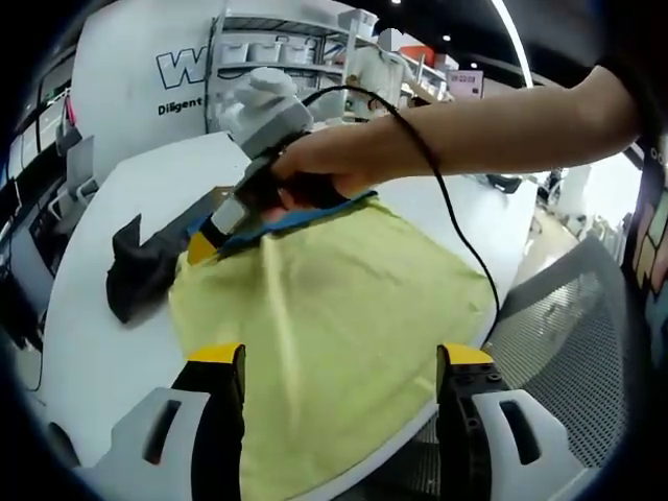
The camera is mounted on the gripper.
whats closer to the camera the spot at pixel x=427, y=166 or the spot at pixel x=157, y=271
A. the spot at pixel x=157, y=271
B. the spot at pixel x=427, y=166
B.
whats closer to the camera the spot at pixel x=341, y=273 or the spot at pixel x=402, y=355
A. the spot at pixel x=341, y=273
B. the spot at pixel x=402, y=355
B.
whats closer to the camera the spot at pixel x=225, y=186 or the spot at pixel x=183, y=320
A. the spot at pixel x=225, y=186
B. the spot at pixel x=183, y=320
B.
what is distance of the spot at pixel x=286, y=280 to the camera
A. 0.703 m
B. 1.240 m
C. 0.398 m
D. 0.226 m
D.
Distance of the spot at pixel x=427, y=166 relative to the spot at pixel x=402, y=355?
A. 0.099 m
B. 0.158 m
B.
